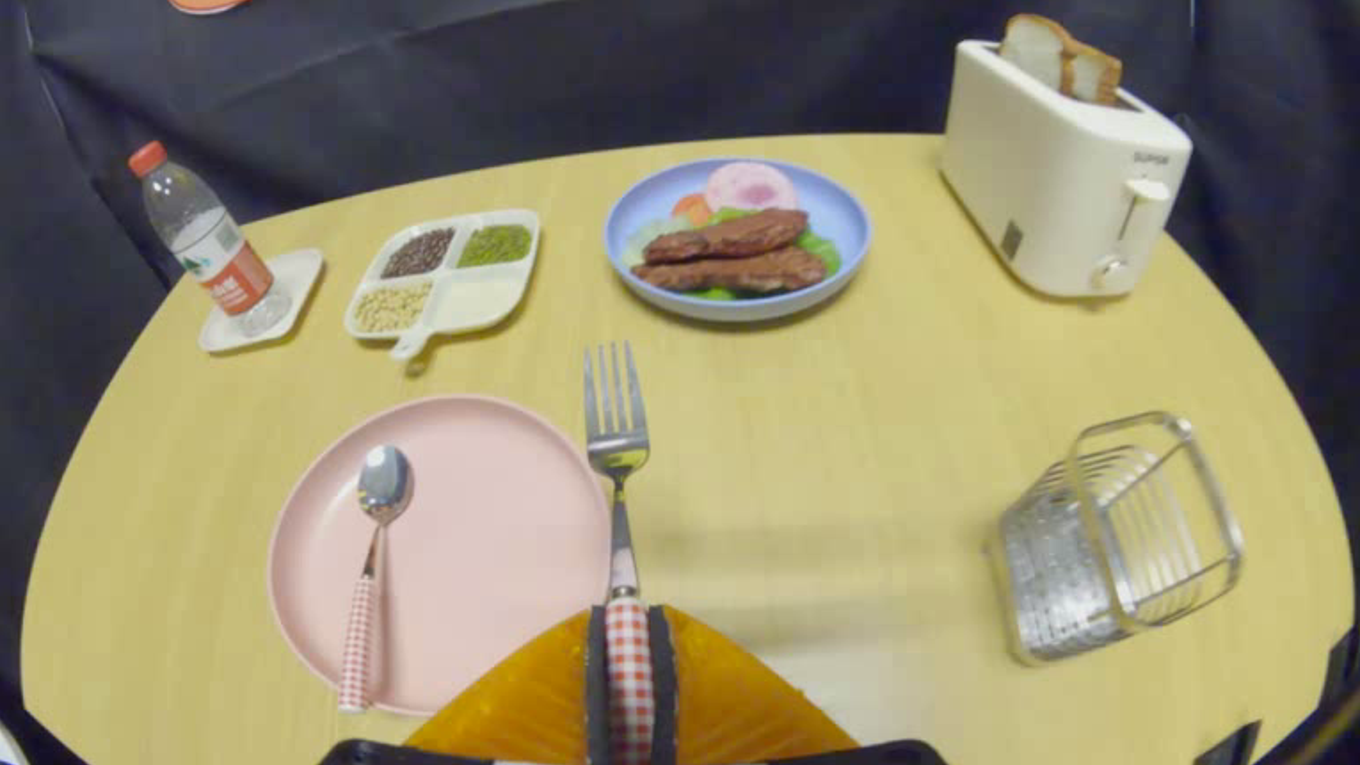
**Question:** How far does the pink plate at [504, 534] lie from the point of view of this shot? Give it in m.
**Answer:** 0.298

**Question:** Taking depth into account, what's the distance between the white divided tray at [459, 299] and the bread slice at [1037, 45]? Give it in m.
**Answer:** 0.529

